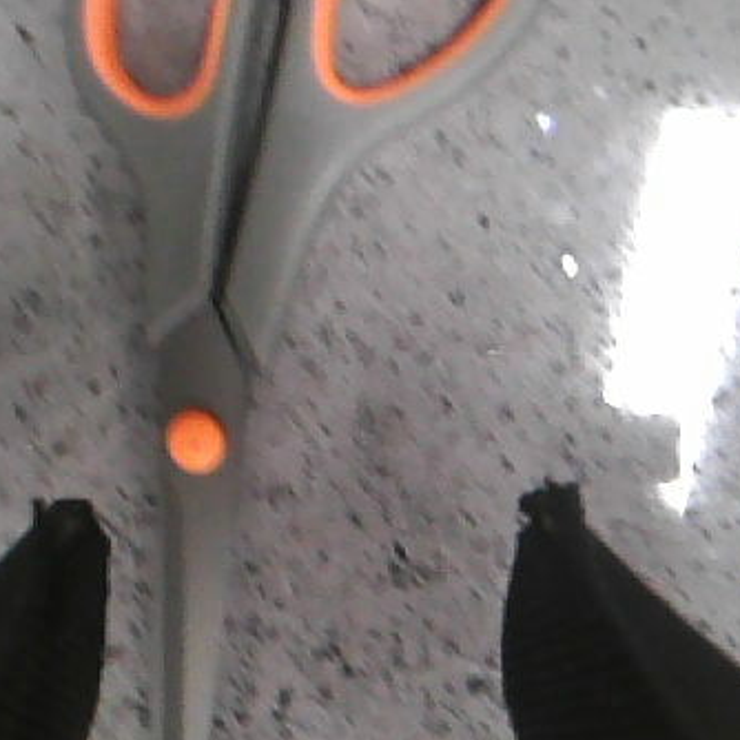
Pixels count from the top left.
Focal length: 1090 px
Alignment to the scissors at (238,156), two components please: lateral and vertical. A rough figure will do.
Left: 0 in; up: 1 in.
Along the tool's pointing axis, how far past the tip is the scissors at (238,156)? A rough figure will do.
3 in.
